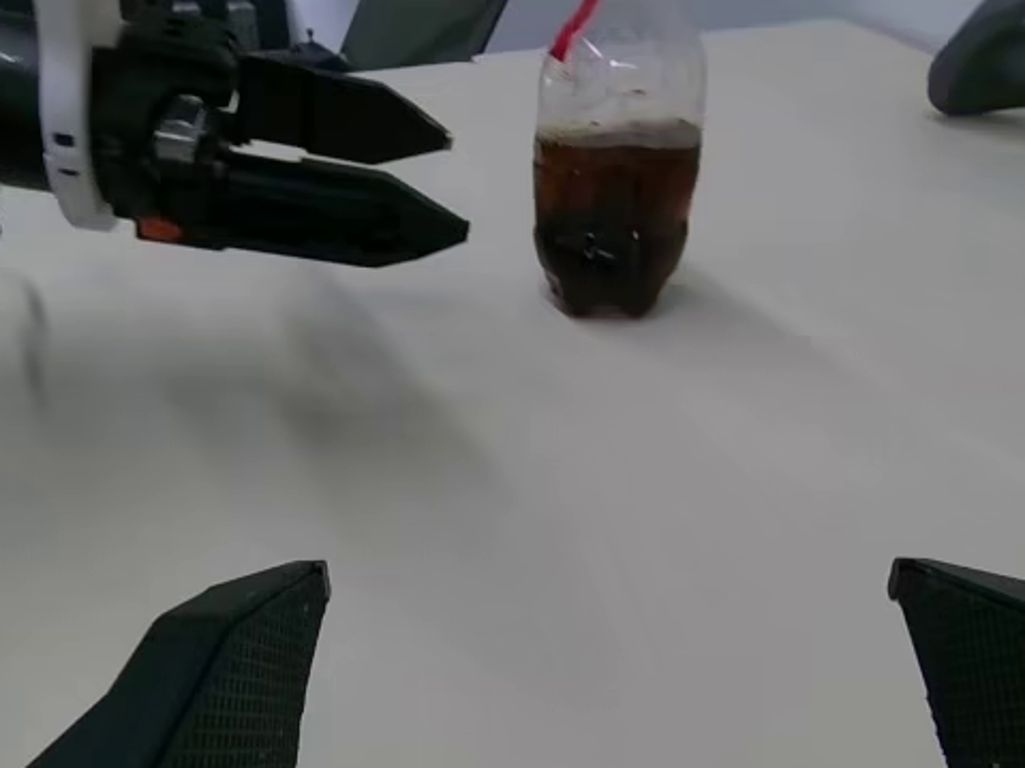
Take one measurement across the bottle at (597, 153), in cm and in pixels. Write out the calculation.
True span ≈ 6.8 cm
Opposite edges: (535, 152), (700, 157)
Span in pixels = √((700 - 535)² + (157 - 152)²) = 165 px
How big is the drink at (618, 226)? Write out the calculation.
True span ≈ 7.6 cm
Opposite edges: (618, 127), (618, 311)
Span in pixels = 311 - 127 = 184 px
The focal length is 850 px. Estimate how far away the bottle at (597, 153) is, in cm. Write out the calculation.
Distance from the camera = focal length × true span / span in pixels = 850 × 6.8 / 165 = 35.0 cm
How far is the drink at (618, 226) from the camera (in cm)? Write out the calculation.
Distance from the camera = focal length × true span / span in pixels = 850 × 7.6 / 184 = 35.1 cm
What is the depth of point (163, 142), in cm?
23.9
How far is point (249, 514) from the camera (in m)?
0.280
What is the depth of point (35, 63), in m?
0.237
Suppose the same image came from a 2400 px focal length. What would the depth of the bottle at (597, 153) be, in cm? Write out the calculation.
Distance from the camera = focal length × true span / span in pixels = 2400 × 6.8 / 165 = 98.9 cm
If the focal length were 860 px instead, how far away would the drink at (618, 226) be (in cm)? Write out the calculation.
Distance from the camera = focal length × true span / span in pixels = 860 × 7.6 / 184 = 35.5 cm
